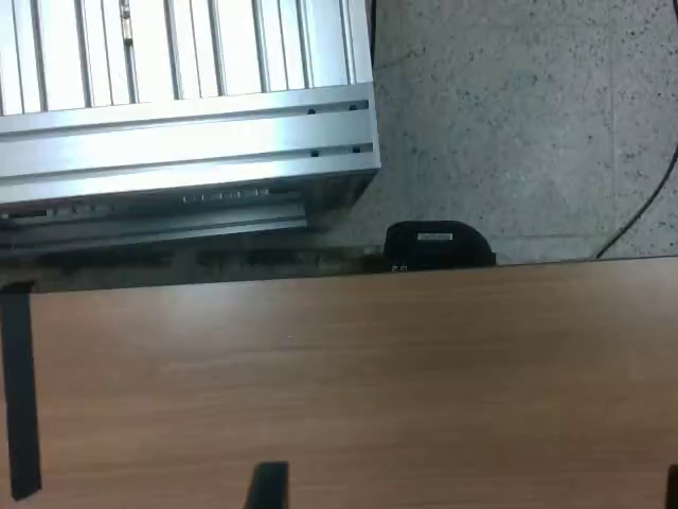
Give me the range from the camera to the black box near 434,244.
A: 84 cm B: 173 cm
A

camera to the surface at 553,371 distance pls
A: 52 cm B: 32 cm C: 20 cm D: 12 cm
A

is the camera less than 30 cm away from the surface at 66,30
A: No B: Yes
A

If you stretched a string from the surface at 552,279 straight to the black box near 434,244, how long would it be?
A: 160 cm B: 33 cm C: 56 cm D: 94 cm
B

Work out how far the surface at 671,48 is from the camera's viewpoint.
A: 125 cm B: 187 cm
A

What's the camera depth reading for the surface at 618,425?
A: 80 cm B: 33 cm C: 52 cm D: 22 cm
C

Q: distance between the surface at 618,425 and the surface at 553,371?
A: 4 cm B: 2 cm C: 11 cm D: 7 cm
D

